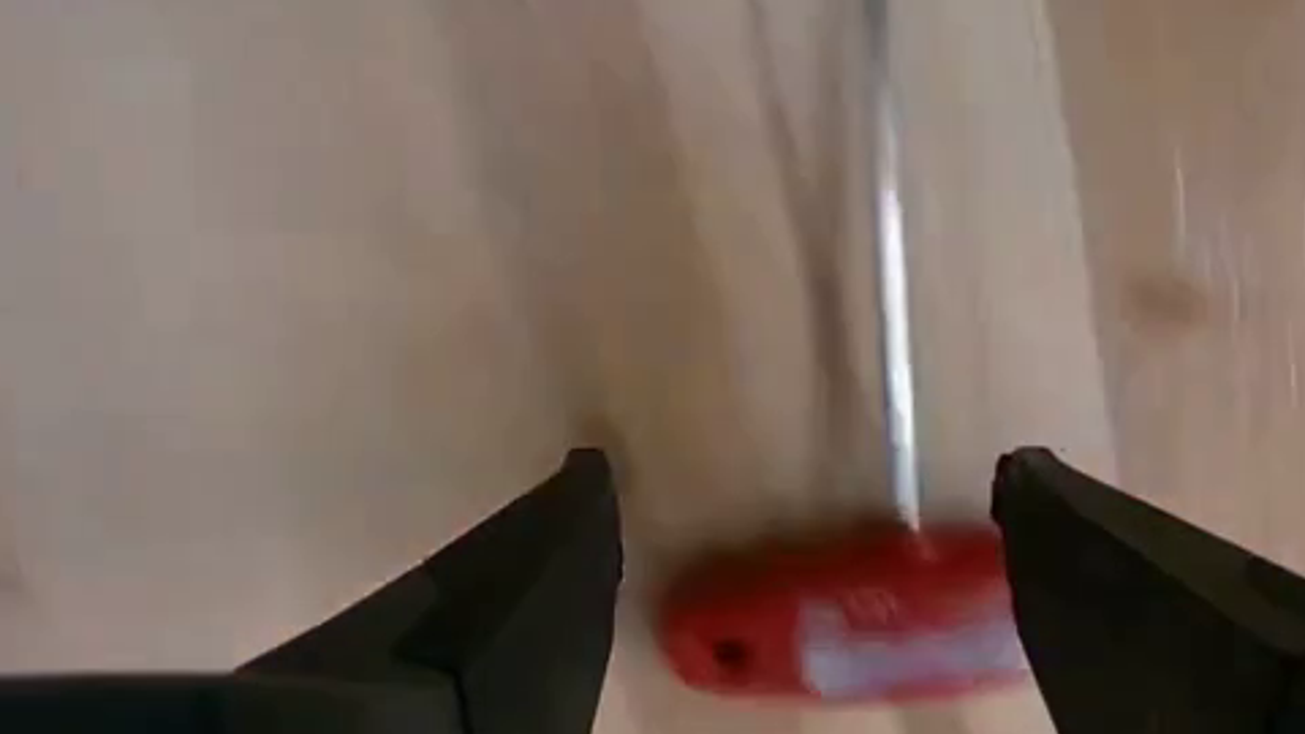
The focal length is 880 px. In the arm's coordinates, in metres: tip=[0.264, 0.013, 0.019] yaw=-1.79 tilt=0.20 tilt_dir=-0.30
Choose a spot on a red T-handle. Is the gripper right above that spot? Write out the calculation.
Red T-handle: at (855, 618)
Where the gripper would land: (792, 421)
Offset right in the image ≈ 0.008 m
Offset up in the image ≈ -0.026 m
Image right, in the arm's axes = (cos(yaw), sin(yaw)) = (cos(-1.79), sin(-1.79)) = (-0.217, -0.976)
Image up, in the arm's axes = (-sin(yaw), cos(yaw)) = (0.976, -0.217)
Move = offset right × image right + offset up × image up = 0.008 × (-0.217, -0.976) + (-0.026) × (0.976, -0.217) = (-0.027, -0.002) m
Target = tip + move = (0.264, 0.013) + (-0.027, -0.002) = (0.237, 0.011) m
Distance to move = √((-0.027)² + (-0.002)²) = 0.027 m
Lined up (within 0.02 m)? 0.027 ≥ 0.02, so no
